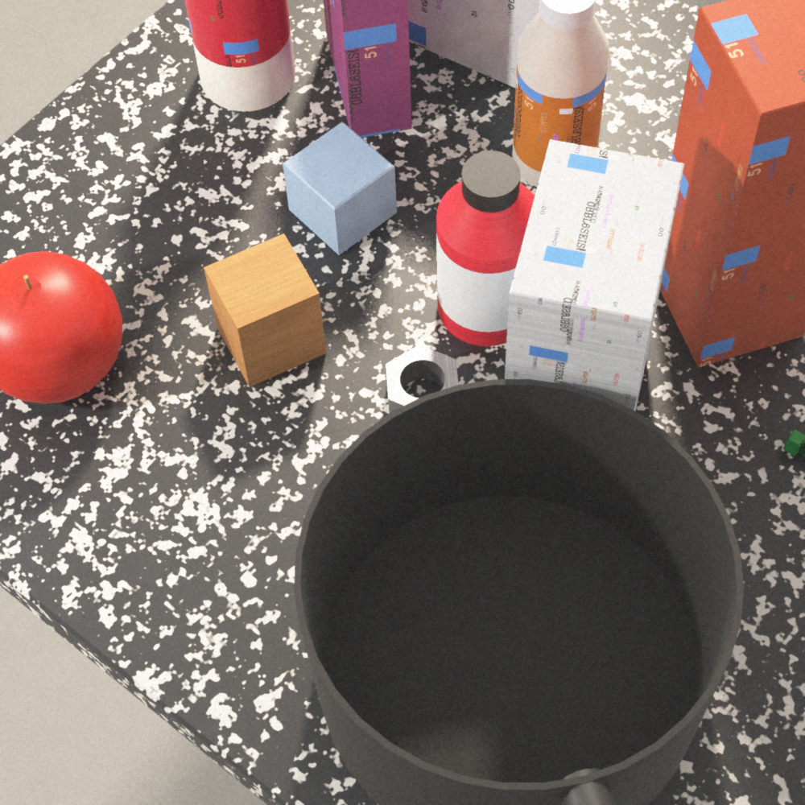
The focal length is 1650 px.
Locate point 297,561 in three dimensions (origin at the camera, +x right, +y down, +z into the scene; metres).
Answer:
(-0.047, 0.071, 0.743)

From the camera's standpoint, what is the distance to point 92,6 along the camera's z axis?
1988 mm

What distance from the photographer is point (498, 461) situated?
0.849 m

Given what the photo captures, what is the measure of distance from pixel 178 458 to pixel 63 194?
0.199 metres

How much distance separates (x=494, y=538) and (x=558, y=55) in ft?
0.864

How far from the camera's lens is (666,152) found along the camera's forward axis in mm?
1000

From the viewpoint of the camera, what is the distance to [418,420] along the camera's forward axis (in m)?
0.794

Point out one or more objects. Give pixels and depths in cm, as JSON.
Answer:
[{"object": "pot", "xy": [516, 599], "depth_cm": 85.1}, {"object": "box", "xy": [592, 270], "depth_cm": 74.7}]

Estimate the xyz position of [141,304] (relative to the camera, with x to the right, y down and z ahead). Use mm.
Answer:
(-151, -56, 954)

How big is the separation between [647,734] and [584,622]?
0.066 meters

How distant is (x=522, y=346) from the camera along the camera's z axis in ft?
2.549

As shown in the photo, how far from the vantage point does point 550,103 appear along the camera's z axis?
0.922 meters

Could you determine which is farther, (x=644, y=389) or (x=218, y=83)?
(x=218, y=83)

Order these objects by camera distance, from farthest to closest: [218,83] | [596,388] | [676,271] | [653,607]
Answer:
[218,83] → [676,271] → [653,607] → [596,388]

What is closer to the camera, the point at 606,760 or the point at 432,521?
the point at 606,760

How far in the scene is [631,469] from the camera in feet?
2.667

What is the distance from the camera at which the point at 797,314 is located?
90.7cm

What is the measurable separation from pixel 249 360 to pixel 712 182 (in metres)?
0.265
